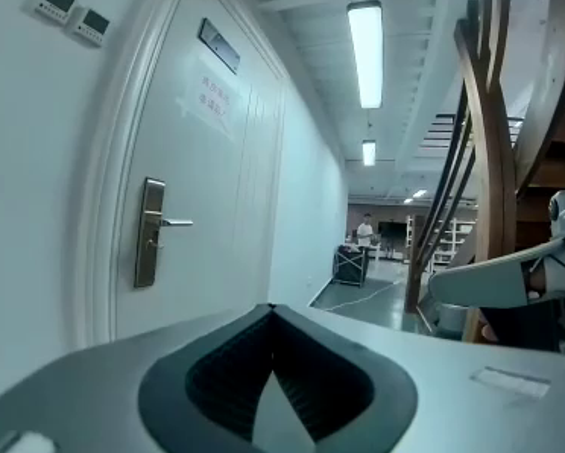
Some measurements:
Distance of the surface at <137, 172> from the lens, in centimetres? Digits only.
56.2
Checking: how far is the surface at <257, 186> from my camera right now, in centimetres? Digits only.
120.5
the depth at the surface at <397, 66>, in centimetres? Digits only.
166.4
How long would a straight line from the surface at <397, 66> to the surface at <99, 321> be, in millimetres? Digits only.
2570
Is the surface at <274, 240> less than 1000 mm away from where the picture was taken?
no
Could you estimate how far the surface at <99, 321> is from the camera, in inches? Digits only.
19.3
